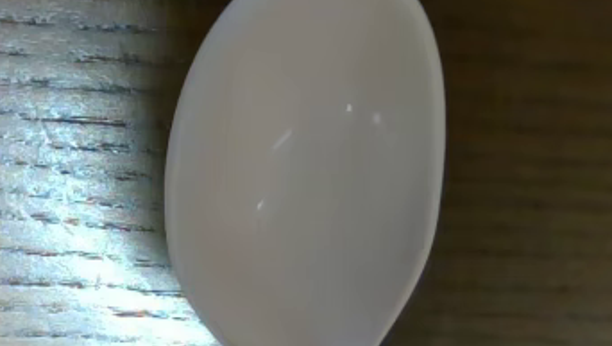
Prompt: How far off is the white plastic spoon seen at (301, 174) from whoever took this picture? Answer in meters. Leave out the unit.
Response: 0.069

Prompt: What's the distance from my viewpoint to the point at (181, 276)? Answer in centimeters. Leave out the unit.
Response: 7.9

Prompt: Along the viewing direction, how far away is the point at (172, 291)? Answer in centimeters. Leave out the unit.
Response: 8.4

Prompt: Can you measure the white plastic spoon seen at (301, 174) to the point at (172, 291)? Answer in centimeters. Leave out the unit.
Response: 2.9

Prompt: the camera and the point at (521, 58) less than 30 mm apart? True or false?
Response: false

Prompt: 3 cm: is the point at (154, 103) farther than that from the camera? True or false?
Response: true

